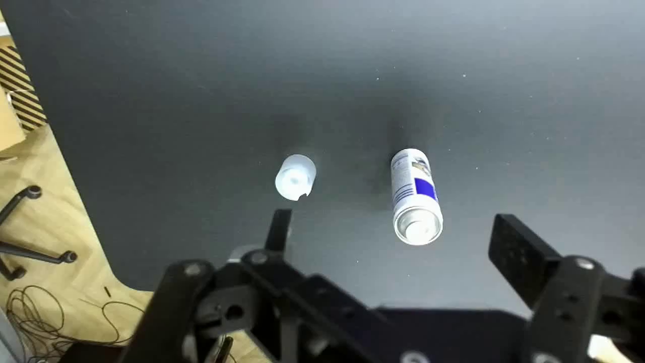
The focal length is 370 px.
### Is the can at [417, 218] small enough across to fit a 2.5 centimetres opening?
no

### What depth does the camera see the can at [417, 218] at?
446 millimetres

